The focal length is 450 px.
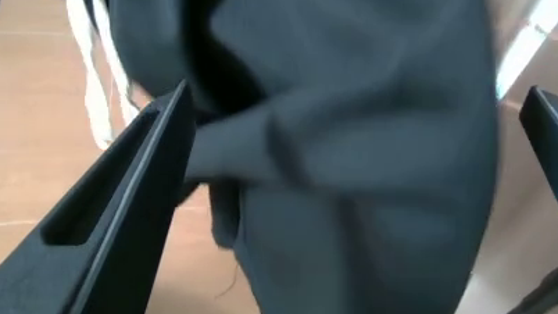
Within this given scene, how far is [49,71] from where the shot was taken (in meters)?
1.639

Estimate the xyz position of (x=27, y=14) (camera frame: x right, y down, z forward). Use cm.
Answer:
(-99.2, -56.5, 181.1)

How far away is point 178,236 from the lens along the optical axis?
133.9 cm

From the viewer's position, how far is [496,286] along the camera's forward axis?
88.5 cm

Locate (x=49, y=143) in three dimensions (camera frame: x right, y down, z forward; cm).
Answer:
(-71.2, -4.4, 145.4)

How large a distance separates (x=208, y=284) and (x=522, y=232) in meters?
0.828

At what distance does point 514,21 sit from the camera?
77.5 cm

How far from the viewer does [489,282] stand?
35.19 inches

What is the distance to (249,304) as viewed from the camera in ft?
4.092

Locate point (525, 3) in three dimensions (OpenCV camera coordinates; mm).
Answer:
(444, -276, 741)

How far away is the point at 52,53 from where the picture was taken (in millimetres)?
1701

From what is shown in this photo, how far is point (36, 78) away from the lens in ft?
5.286

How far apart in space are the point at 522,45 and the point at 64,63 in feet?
5.065

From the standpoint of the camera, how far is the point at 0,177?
4.450 ft
